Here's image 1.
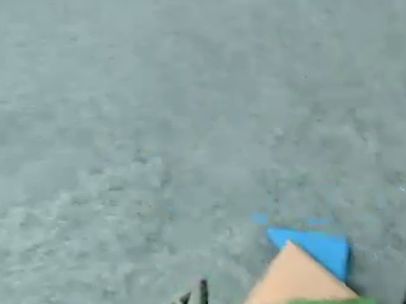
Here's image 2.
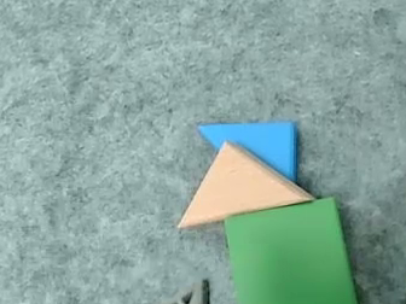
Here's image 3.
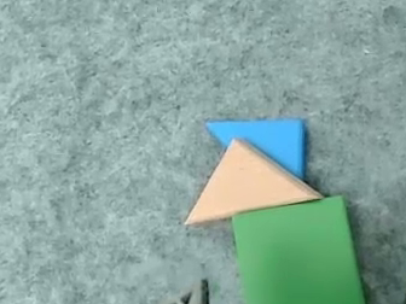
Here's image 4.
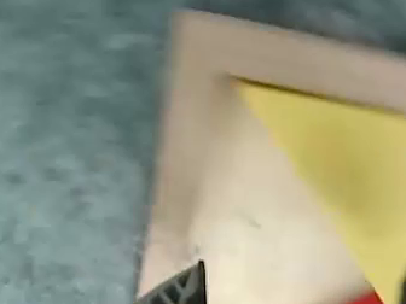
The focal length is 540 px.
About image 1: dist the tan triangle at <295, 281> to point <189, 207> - 6 centimeters
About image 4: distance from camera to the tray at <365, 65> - 11 centimeters
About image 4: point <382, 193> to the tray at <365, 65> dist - 3 centimeters
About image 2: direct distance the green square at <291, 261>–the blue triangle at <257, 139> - 4 centimeters
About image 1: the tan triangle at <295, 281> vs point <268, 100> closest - the tan triangle at <295, 281>
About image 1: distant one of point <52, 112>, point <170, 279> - point <52, 112>
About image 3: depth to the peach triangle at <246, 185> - 16 centimeters
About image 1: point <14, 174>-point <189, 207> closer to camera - point <189, 207>
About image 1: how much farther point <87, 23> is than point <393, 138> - 10 centimeters
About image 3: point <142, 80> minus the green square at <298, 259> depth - 5 centimeters
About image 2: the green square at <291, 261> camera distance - 14 centimeters
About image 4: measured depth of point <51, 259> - 14 centimeters
